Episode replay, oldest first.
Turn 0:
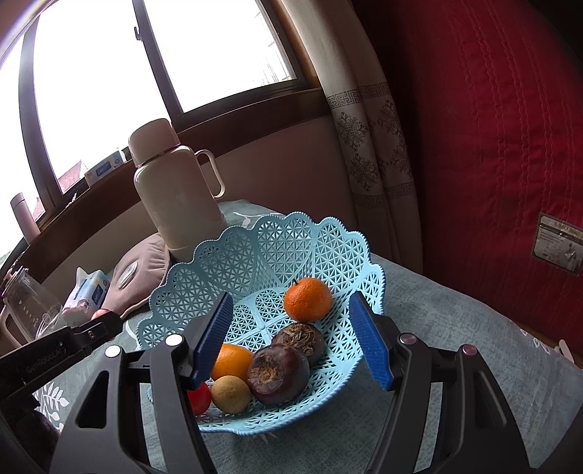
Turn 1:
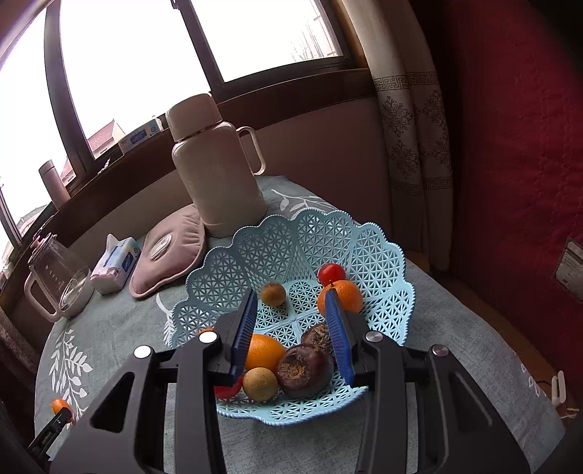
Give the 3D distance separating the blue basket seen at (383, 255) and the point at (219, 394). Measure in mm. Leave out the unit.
172
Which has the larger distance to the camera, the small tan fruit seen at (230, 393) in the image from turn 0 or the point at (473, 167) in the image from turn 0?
point at (473, 167) in the image from turn 0
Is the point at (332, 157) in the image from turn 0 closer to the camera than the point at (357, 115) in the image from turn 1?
No.
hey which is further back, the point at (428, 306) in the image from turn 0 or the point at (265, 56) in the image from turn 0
point at (265, 56) in the image from turn 0
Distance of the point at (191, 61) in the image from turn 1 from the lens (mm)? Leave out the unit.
506
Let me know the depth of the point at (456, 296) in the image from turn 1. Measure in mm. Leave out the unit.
806
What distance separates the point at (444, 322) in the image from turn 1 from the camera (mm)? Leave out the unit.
149
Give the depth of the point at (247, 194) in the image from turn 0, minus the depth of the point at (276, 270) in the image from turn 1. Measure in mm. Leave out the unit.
421
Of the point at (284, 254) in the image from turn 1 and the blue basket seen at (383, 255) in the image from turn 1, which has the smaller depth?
blue basket seen at (383, 255) in the image from turn 1
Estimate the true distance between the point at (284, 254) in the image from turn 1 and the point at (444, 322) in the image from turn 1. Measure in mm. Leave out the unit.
186
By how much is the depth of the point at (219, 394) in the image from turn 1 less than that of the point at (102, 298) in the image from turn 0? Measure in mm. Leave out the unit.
221
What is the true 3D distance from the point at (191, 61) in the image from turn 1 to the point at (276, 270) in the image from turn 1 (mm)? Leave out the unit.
730
